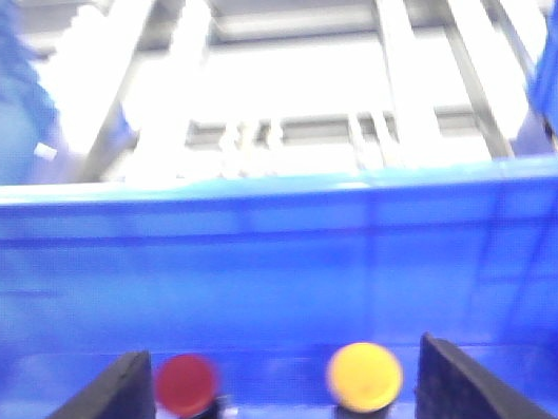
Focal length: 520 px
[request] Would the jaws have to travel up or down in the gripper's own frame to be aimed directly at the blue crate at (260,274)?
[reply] It's down in the gripper's frame.
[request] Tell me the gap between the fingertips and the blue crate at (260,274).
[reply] The gap is 20.6 centimeters.
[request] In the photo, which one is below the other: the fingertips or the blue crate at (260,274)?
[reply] In the photo, the fingertips are below the blue crate at (260,274).
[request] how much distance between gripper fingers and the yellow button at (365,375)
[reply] About 18.3 centimeters from the yellow button at (365,375).
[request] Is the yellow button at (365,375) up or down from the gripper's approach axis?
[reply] The gripper should go down.
